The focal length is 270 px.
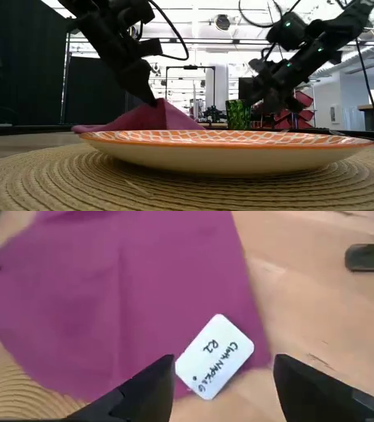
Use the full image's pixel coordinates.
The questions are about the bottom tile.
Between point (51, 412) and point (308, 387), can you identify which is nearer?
point (308, 387)

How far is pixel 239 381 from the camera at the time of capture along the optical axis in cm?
16.2

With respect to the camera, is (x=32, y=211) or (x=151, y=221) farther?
(x=32, y=211)

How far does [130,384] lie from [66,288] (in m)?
0.240

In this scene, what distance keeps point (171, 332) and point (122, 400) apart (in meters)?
0.132

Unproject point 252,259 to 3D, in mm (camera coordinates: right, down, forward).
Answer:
(48, -42, 193)

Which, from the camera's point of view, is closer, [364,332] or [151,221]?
[364,332]

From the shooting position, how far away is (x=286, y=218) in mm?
193

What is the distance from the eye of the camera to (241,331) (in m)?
0.170

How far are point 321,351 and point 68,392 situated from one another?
19.9 cm

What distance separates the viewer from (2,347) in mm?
307

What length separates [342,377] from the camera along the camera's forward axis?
136 millimetres

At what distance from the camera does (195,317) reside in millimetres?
190

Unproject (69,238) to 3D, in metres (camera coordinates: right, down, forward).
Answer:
(-0.140, -0.093, 0.321)

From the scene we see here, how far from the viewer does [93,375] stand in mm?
222

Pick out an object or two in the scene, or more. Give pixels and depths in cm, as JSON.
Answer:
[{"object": "small white tag", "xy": [213, 357], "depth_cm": 16.3}]

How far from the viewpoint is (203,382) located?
0.163 metres

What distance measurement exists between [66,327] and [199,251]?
0.487 feet
